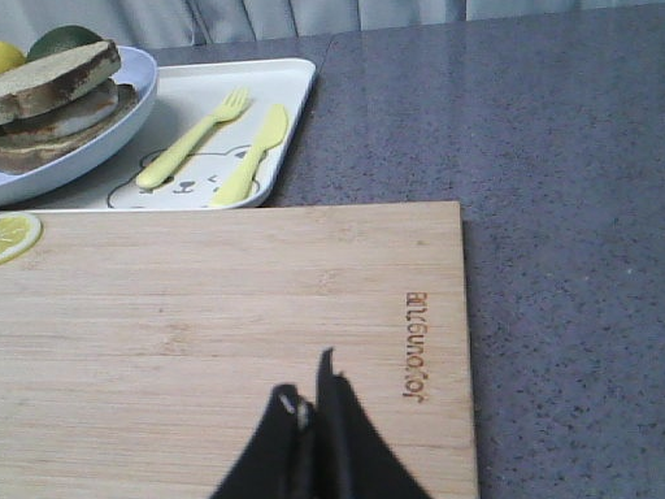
**Where in the image can you see the cutting board? It may not be in the frame, in which case answer can't see it.**
(151, 350)

**Estimate the distance from the camera to the yellow fork at (195, 134). I need it in centimeters. Answer in a sentence. It may not be in the frame, in which case answer can't see it.**
That's 50.6 cm.

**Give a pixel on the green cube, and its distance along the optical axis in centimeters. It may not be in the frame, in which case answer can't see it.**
can't see it

**How far from the top bread slice at (21, 82) is the point at (526, 333)? I need it in centimeters. Tell me briefly. It may not be in the frame, in which case answer can't see it.**
Looks like 38.8 cm.

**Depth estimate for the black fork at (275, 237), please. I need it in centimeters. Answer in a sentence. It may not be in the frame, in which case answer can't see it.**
can't see it

